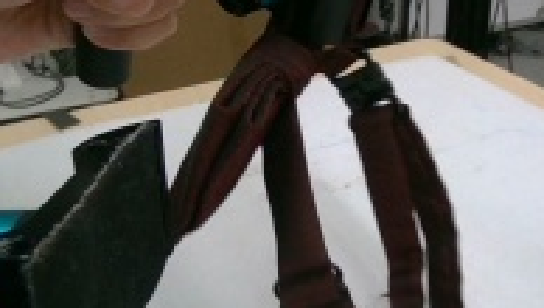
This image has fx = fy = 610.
Tell me the distance from the camera to the surface at [444, 15]. Use millimetres. Format: JSON
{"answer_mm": 1524}
In terms of distance from the camera, by what margin does the surface at [396, 147] exceed the surface at [57, 264] (millimetres)? Format: JSON
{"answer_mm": 108}
Please give distance of the surface at [60, 144] from the surface at [531, 18]. Use millimetres. Format: JSON
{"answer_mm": 2355}
